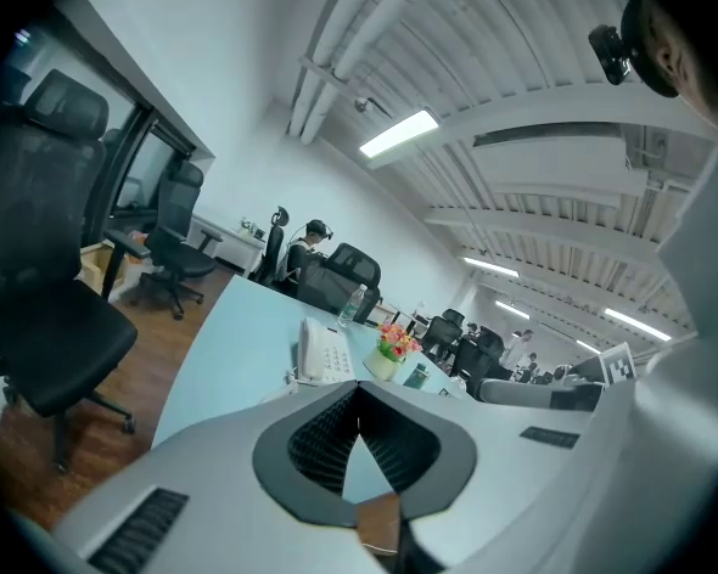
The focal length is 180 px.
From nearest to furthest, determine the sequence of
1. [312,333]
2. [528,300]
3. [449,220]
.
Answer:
[312,333]
[449,220]
[528,300]

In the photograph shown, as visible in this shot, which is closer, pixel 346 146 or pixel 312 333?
pixel 312 333

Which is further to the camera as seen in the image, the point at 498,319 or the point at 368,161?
the point at 498,319

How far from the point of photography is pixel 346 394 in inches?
3.45

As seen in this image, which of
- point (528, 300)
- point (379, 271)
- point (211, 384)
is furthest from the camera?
point (528, 300)

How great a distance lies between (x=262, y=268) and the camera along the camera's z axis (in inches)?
62.59

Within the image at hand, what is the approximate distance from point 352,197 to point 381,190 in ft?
1.847

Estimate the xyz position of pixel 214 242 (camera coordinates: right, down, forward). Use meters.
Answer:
(-1.926, -0.600, 2.071)

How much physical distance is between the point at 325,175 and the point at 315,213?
23.24 inches

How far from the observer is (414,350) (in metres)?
0.542

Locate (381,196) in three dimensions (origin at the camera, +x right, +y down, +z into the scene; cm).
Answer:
(38.0, -154.8, 294.2)

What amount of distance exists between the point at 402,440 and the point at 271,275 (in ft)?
5.726

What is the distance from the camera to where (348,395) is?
0.292ft

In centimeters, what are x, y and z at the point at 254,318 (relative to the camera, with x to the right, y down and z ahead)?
(-31.8, 9.4, 51.6)

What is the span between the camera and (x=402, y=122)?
4.069 ft

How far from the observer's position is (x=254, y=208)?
2.164m

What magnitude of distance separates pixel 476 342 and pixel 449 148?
2.224 meters

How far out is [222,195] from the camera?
6.173ft

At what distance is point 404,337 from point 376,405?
0.528m

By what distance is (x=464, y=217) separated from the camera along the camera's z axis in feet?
9.110

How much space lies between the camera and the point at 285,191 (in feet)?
7.513

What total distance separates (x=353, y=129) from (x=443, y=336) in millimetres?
3277

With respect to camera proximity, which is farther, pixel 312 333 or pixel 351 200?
pixel 351 200
